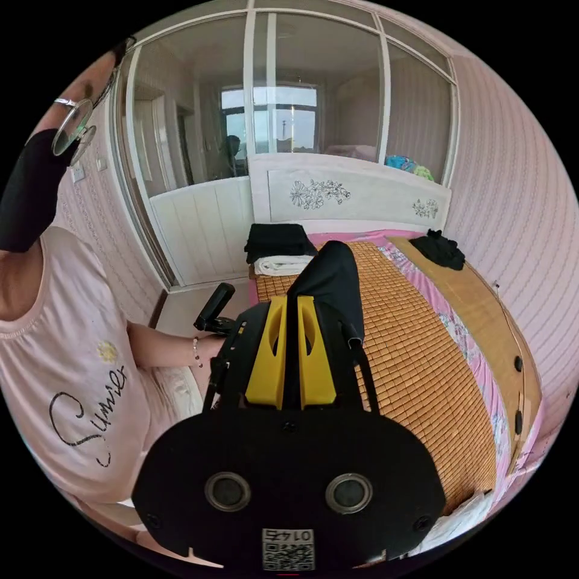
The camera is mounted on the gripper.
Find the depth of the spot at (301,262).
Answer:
75 cm
